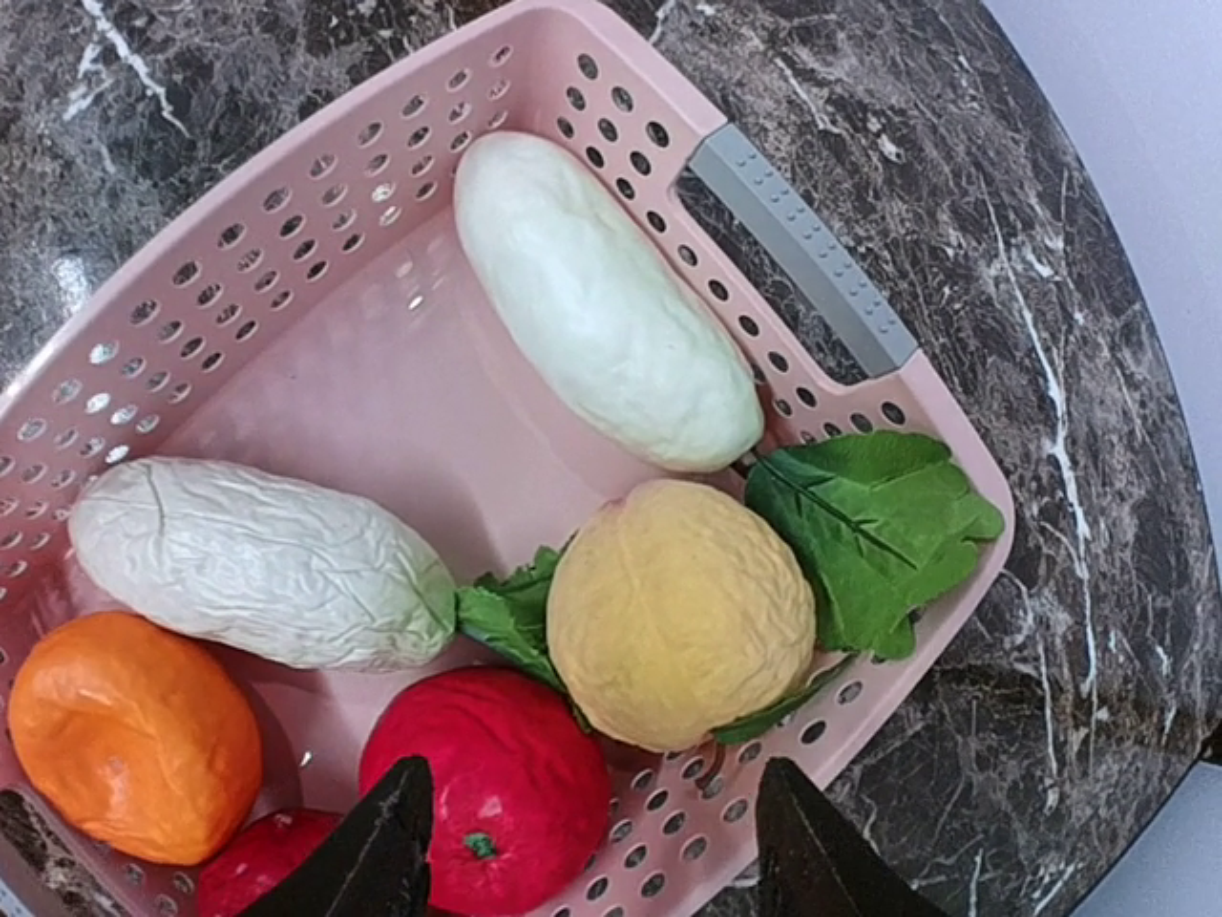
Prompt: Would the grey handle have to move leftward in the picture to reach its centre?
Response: yes

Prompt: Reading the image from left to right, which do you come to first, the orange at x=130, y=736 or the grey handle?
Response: the orange

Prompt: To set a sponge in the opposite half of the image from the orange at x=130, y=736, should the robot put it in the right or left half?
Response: right

